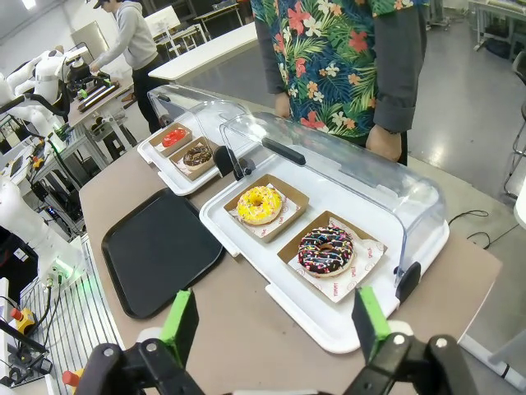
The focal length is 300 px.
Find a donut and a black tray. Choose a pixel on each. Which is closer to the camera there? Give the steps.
Donut: pixel (325, 250), depth ~ 47.1 cm
Black tray: pixel (159, 248), depth ~ 65.4 cm
Compare the depths: 47.1 < 65.4
Closer to the camera: donut
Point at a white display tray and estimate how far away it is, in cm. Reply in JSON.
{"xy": [325, 320], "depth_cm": 42.6}
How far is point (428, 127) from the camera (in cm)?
197.5
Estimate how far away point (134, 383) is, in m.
0.089
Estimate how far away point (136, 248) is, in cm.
67.8
